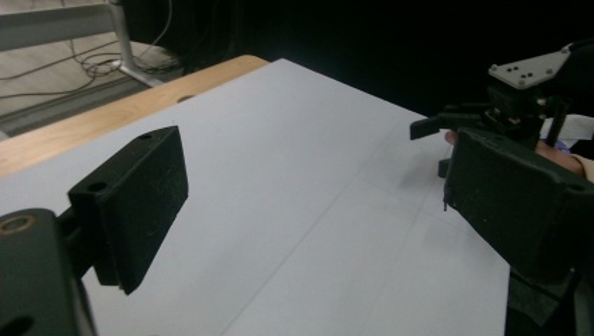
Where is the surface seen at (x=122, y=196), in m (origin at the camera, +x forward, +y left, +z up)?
(0.065, 0.038, -0.006)

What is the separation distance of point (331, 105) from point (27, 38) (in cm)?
167.4

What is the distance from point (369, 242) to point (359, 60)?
108.3 cm

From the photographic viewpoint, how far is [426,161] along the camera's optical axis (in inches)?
18.39

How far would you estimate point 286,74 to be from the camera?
0.632 meters

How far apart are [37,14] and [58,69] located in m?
0.492

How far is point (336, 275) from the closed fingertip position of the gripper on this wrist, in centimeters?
22.2

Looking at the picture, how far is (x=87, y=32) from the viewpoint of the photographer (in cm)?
163.7

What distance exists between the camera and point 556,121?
32.6 centimetres

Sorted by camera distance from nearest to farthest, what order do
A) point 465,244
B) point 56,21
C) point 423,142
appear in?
point 465,244 < point 423,142 < point 56,21

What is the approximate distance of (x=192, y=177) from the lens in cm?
37.0

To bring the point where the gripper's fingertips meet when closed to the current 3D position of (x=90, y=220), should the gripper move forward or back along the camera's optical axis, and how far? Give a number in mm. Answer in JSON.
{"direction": "back", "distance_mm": 45}

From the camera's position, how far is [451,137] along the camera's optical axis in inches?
16.27

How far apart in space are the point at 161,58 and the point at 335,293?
2269 millimetres

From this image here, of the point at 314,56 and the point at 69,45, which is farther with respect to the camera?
the point at 69,45

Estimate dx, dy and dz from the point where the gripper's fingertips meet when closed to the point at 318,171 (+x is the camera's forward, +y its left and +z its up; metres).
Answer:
(0.303, -0.025, -0.009)

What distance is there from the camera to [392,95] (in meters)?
1.207

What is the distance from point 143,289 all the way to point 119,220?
0.772 feet

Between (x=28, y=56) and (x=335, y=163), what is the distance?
93.77 inches

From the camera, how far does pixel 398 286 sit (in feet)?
0.974

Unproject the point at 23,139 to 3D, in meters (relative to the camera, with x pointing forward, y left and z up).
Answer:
(0.408, 0.370, 0.039)

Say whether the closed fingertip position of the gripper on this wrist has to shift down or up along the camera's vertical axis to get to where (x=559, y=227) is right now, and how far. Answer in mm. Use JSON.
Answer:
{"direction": "down", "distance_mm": 17}

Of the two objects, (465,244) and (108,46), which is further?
(108,46)

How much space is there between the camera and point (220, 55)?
180.9cm

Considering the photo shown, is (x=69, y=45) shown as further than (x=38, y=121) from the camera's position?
Yes

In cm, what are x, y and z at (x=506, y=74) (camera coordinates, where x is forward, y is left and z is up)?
(33.2, -23.1, 10.3)

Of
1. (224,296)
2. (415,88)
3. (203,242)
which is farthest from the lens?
(415,88)
